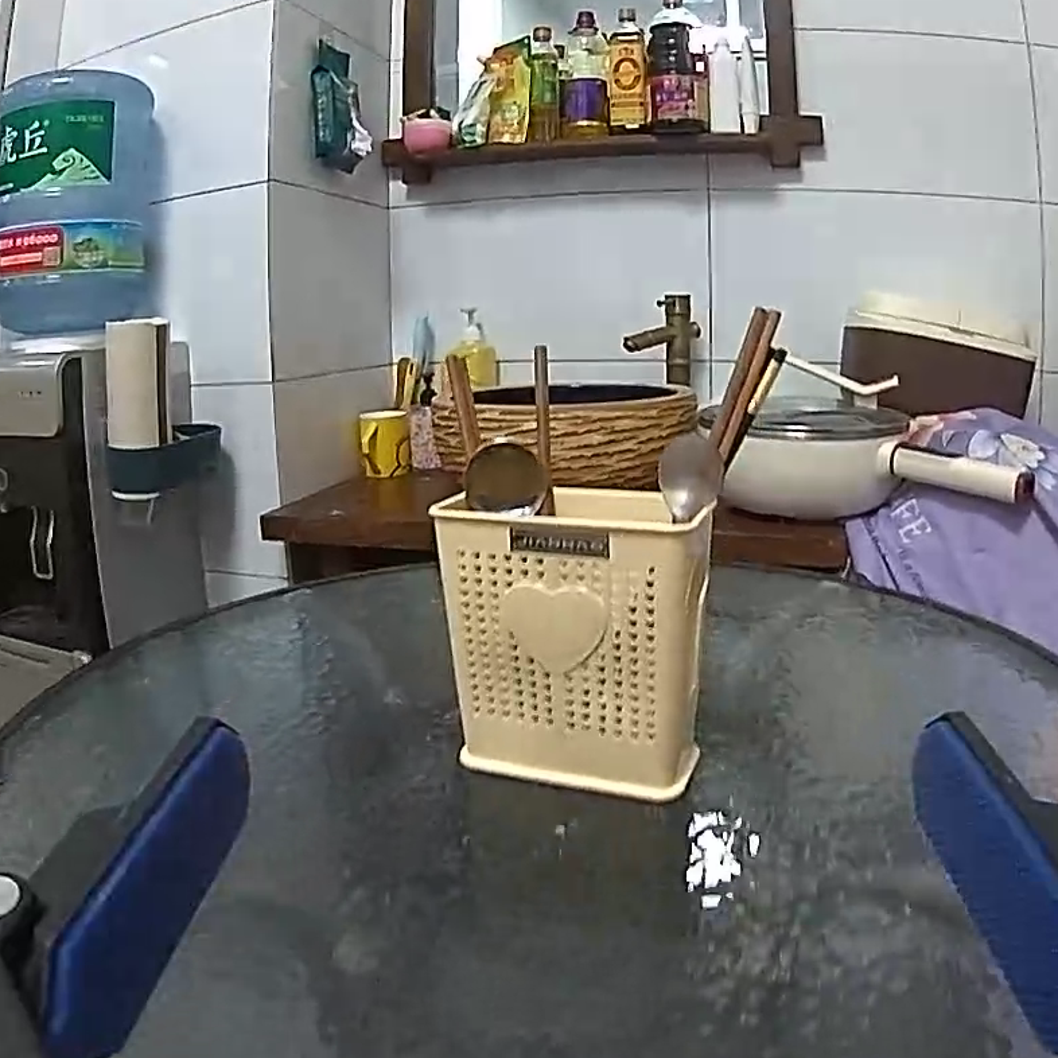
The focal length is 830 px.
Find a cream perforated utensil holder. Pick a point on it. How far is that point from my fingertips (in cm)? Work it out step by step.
Where the fingertips would meet: at (582, 708), depth ≈ 12.9 cm
Cream perforated utensil holder: at (574, 617), depth ≈ 42.5 cm
Ahead = object depth − fingertip depth = 42.5 − 12.9 = 29.6 cm
Right of the fingertips ≈ -0.2 cm
Down from the fingertips ≈ 3.4 cm
Distance = √(ahead² + right² + down²) = √(29.6² + (-0.2)² + 3.4²) = 29.8 cm
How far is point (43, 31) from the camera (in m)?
1.124
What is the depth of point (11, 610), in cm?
106.5
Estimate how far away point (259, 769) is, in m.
0.463
